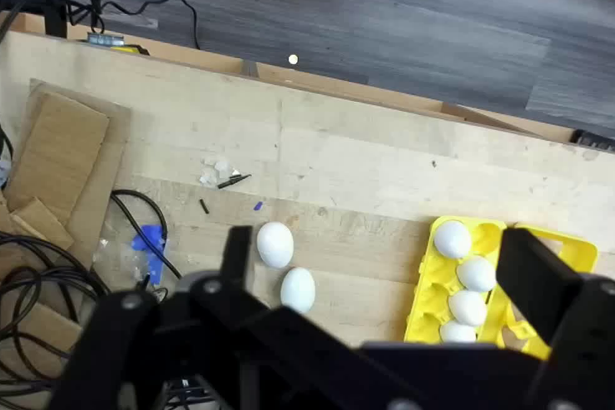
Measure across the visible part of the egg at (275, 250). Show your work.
Real size ≈ 5.7 cm
Edges: (275, 222), (275, 267)
Apparent size = 267 − 222 = 45 px
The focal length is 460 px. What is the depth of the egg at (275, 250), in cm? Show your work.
Distance = focal length × real size ÷ apparent size = 460 × 5.7 ÷ 45 = 58.3 cm
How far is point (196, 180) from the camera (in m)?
0.557
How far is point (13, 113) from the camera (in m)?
0.508
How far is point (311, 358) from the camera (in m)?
0.084
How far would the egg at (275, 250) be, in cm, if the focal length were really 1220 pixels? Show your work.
Distance = focal length × real size ÷ apparent size = 1220 × 5.7 ÷ 45 = 154.5 cm
